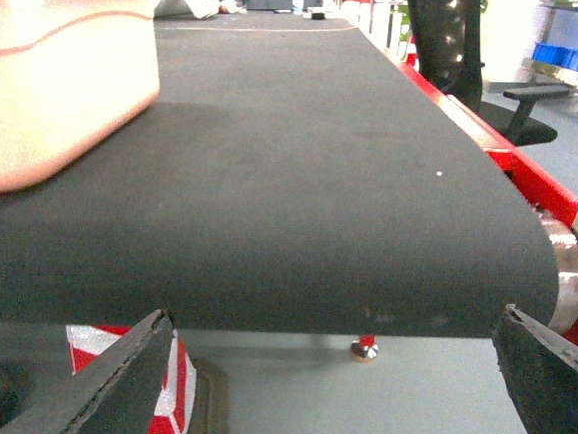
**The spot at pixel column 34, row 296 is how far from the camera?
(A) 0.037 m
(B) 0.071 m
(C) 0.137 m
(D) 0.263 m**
D

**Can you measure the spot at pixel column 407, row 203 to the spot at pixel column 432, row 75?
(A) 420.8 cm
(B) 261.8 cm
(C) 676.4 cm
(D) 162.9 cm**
D

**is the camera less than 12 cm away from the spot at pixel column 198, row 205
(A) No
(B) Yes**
A

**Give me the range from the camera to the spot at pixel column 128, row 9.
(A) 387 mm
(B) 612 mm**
A

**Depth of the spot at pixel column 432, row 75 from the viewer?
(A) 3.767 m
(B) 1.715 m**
B

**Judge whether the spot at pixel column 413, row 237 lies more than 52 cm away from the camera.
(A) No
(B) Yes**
A

